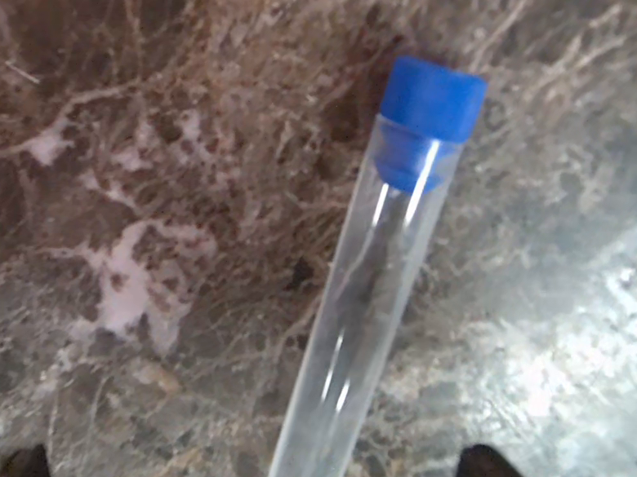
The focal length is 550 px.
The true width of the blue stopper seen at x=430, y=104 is 1.5 cm.
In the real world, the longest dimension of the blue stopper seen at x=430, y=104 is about 2.2 cm.
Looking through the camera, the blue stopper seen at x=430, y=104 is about 9.5 cm away.
